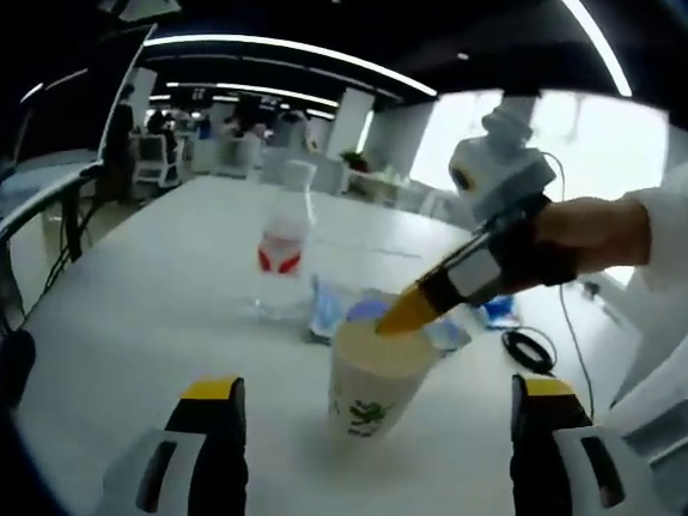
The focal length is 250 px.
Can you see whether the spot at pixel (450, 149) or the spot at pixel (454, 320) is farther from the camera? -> spot at pixel (450, 149)
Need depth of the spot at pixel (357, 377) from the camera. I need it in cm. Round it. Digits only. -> 13
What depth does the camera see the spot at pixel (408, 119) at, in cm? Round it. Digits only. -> 456
